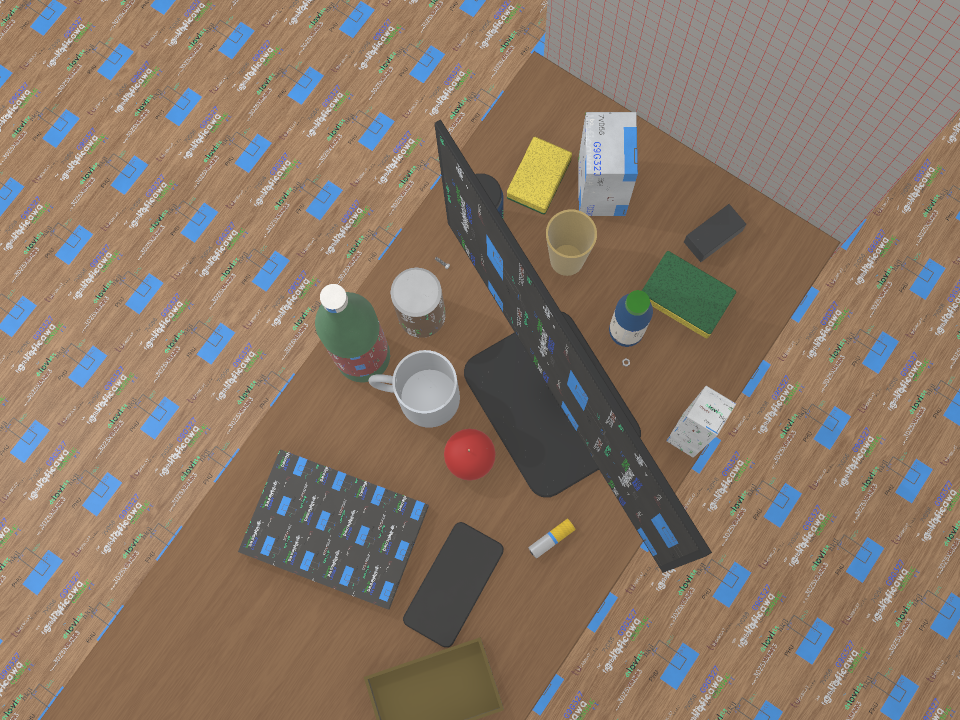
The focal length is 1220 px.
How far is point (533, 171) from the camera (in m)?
1.705
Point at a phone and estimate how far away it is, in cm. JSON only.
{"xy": [453, 584], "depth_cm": 160.1}
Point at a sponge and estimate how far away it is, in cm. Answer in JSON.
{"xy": [539, 175], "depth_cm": 170.3}
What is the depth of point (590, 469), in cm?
162.9
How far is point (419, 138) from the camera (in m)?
2.684
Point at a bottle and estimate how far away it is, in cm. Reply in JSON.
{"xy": [351, 334], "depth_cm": 146.5}
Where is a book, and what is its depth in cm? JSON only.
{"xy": [334, 529], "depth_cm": 160.7}
